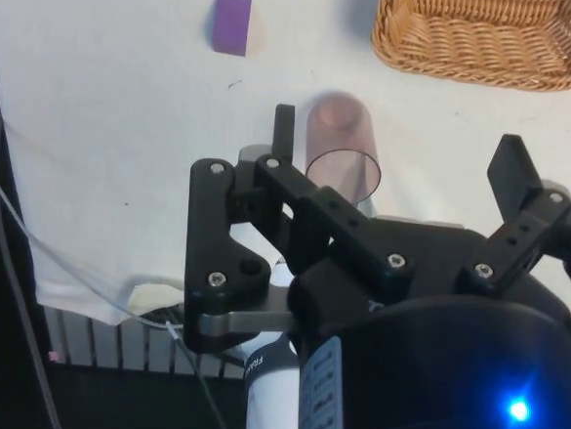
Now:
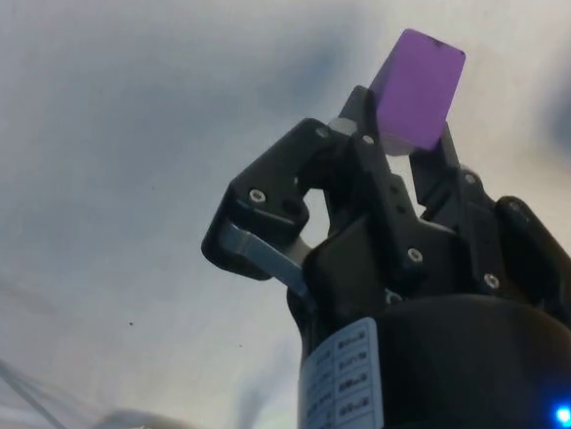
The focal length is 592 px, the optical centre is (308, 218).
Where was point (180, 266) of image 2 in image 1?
[148, 157]
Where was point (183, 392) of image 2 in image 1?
[174, 255]
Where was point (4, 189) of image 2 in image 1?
[27, 116]
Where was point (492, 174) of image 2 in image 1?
[325, 63]
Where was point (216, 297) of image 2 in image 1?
[177, 177]
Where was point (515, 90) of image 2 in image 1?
[318, 5]
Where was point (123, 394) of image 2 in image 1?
[134, 262]
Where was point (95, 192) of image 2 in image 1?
[82, 110]
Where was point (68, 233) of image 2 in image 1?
[72, 142]
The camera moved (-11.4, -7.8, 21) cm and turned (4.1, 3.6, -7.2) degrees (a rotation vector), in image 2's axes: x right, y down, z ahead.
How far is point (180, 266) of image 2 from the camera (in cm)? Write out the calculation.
In image 1: (148, 157)
Lens distortion: small
With the camera's turn undone = (148, 157) rotated by (-4.1, -3.6, 7.2) degrees = (115, 177)
Shift in y = 177 - 266 = -89 px
Pixels from centre = 177 - 218 = -41 px
Depth = (focal length * move down - pixels from centre * move ahead) / shift = (592 * (-7.8) - (-41) * 21) / (-89) = (-4617.6 - (-861)) / (-89) = -3756.6 / (-89) = 42.2 cm
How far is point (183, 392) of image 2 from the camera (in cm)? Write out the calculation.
In image 1: (174, 255)
Lens distortion: small
With the camera's turn undone = (174, 255) rotated by (-4.1, -3.6, 7.2) degrees = (127, 279)
Shift in y = 279 - 392 = -113 px
Pixels from centre = 279 - 218 = 61 px
Depth = (focal length * move down - pixels from centre * move ahead) / shift = (592 * (-7.8) - 61 * 21) / (-113) = (-4617.6 - 1281) / (-113) = -5898.6 / (-113) = 52.2 cm
